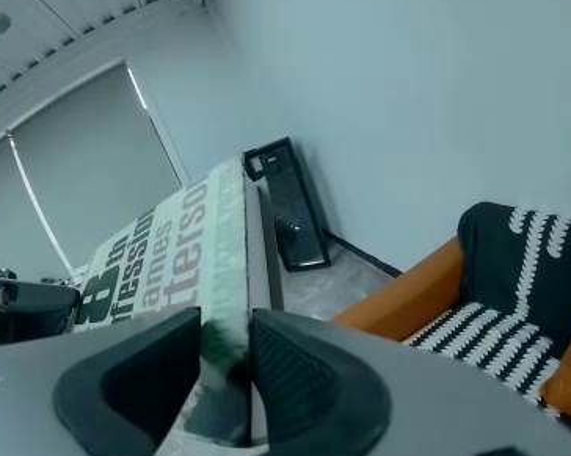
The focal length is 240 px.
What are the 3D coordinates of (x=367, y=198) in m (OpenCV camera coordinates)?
(0.419, -0.144, 1.203)

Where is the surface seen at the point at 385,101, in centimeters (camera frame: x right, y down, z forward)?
(37.8, -44.5, 78.4)

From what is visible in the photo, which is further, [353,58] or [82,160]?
[82,160]

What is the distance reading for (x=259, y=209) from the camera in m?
0.14

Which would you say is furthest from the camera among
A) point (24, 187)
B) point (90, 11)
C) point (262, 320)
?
point (24, 187)

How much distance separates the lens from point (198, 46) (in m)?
1.73

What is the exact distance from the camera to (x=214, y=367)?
0.11 metres

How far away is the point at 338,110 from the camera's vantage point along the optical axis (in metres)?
1.04

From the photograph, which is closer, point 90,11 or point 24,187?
point 90,11

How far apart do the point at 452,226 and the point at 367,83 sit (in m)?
0.60

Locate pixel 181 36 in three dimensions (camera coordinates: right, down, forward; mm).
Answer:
(-913, -1809, 1660)

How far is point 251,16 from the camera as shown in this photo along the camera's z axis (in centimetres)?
111.1

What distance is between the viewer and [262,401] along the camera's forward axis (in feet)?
0.33

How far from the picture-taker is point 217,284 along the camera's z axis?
0.398 ft

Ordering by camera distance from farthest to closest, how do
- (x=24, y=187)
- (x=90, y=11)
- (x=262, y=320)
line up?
(x=24, y=187) > (x=90, y=11) > (x=262, y=320)

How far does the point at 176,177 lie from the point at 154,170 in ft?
0.78

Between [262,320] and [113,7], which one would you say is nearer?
[262,320]

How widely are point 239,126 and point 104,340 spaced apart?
2.26 m

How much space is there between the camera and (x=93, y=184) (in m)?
1.88

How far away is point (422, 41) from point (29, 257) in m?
3.71

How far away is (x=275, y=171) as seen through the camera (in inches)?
66.82

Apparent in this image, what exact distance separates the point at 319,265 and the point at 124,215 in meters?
1.95

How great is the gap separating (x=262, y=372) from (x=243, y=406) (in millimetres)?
19
